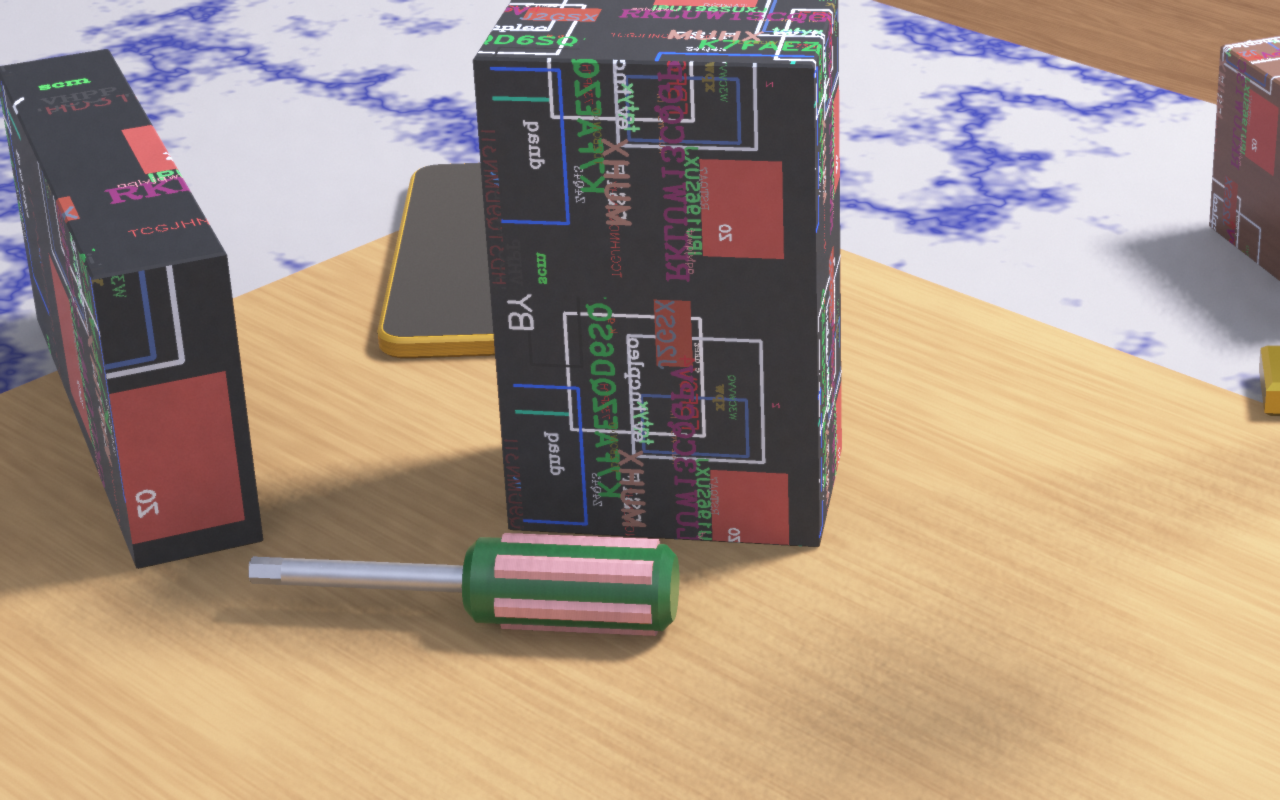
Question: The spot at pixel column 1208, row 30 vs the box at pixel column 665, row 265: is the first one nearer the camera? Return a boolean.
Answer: False

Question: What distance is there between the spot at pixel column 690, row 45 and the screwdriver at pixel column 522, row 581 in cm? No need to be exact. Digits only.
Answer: 16

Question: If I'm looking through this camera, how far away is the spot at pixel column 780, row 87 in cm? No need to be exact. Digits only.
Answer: 72

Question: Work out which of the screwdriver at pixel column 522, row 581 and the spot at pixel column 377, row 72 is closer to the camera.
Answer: screwdriver at pixel column 522, row 581

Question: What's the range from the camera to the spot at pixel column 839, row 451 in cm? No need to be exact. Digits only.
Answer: 83

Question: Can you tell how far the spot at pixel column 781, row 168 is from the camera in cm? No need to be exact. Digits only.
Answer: 73

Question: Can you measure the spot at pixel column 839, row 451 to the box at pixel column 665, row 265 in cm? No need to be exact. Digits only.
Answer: 11

